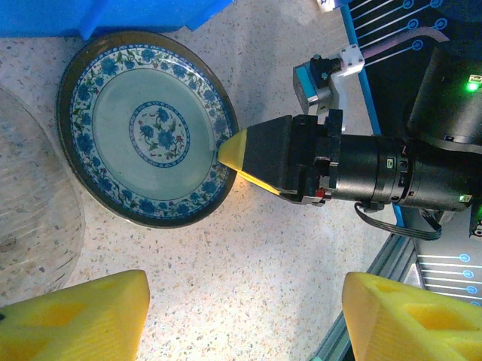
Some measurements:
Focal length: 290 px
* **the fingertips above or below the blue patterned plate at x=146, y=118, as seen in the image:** below
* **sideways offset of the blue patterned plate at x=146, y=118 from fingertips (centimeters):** left by 7.8
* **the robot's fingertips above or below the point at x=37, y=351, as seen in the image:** above
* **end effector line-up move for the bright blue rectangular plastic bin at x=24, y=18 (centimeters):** left by 12.1 / up by 7.9
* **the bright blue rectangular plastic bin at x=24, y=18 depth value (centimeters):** 15.8
